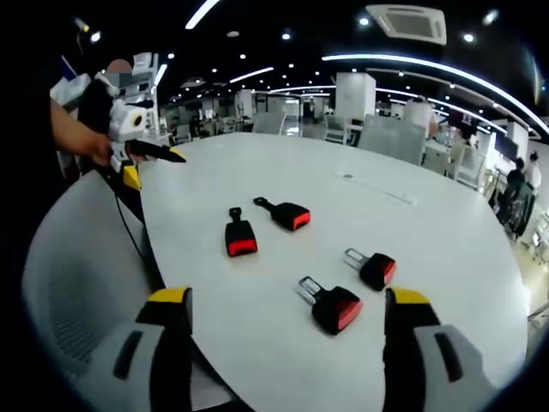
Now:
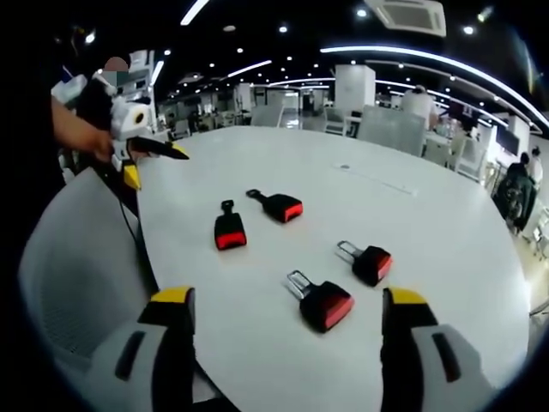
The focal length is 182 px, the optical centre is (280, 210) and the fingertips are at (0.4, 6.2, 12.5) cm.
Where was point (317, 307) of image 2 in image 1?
[329, 311]
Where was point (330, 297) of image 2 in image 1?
[341, 301]
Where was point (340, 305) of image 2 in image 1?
[350, 309]
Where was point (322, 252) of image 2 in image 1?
[329, 259]
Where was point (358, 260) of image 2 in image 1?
[365, 267]
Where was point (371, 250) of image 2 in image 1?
[377, 257]
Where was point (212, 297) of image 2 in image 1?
[223, 302]
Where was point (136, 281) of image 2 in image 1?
[141, 284]
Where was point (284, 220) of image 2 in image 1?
[292, 228]
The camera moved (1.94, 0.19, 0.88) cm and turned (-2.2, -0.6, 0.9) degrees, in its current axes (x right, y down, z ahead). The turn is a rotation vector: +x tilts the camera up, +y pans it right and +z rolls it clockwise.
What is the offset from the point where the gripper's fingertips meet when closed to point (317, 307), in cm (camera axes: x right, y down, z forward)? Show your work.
In image 1: (329, 311)
Lens distortion: too large to triangulate
Estimated depth ≈ 17.2 cm
Right of the camera ≈ 3.9 cm
Down from the camera ≈ 10.4 cm
From the fingertips = (right, down, depth) − fingertips = (3.9, 10.4, 17.2) − (0.4, 6.2, 12.5) = (3.5, 4.2, 4.7) cm
Between the fingers? no
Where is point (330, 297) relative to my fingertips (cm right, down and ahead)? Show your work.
In image 1: (341, 301)
Lens distortion: too large to triangulate
Estimated depth ≈ 17.8 cm
Right of the camera ≈ 5.5 cm
Down from the camera ≈ 9.6 cm
From the fingertips = (right, down, depth) − fingertips = (5.5, 9.6, 17.8) − (0.4, 6.2, 12.5) = (5.1, 3.4, 5.3) cm
Between the fingers? no
